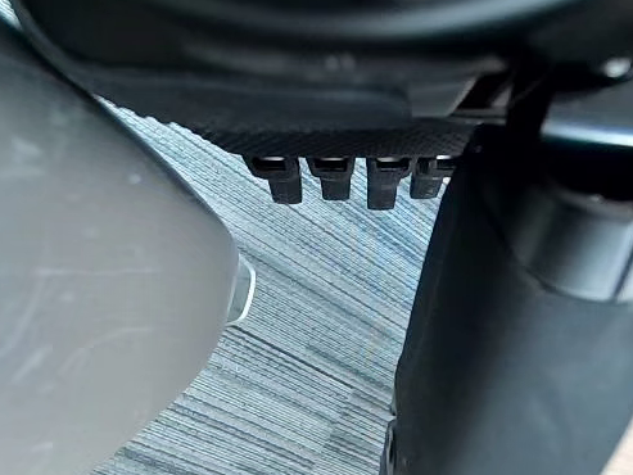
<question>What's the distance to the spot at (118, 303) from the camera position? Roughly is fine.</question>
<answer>9 centimeters.</answer>
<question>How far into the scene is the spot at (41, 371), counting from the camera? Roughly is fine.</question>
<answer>8 centimeters.</answer>
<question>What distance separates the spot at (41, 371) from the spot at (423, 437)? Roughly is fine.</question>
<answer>7 centimeters.</answer>
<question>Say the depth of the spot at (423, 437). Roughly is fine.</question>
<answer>6 centimeters.</answer>
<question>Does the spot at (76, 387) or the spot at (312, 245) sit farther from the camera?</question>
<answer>The spot at (312, 245).</answer>
